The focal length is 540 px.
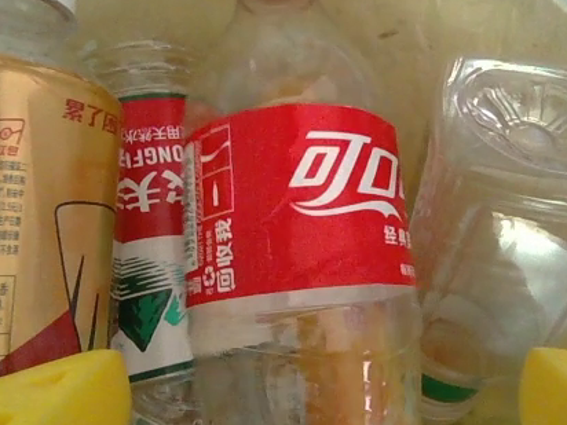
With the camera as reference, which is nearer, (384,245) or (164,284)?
(384,245)

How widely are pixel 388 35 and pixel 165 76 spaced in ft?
0.281

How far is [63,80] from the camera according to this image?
0.452 feet

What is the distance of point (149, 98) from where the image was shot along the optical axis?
186 mm

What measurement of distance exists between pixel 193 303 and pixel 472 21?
13.0cm

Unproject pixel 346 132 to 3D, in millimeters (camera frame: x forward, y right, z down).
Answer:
(136, 16, -20)

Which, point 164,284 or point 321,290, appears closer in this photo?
point 321,290

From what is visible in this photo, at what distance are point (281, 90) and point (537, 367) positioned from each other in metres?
0.089

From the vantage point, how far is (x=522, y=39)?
17.1cm

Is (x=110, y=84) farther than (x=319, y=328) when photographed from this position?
Yes

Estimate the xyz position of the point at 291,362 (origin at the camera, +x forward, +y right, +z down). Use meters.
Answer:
(0.132, 0.002, 0.036)

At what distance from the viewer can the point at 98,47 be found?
19.6cm

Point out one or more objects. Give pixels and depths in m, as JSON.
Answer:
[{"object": "red-labelled cola bottle", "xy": [293, 200], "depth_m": 0.132}]

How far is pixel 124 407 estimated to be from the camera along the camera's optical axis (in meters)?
0.097

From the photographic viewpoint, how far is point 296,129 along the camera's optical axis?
135mm

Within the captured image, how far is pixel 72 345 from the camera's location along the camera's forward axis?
128 millimetres

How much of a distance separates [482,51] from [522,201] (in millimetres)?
63

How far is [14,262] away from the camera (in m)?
0.122
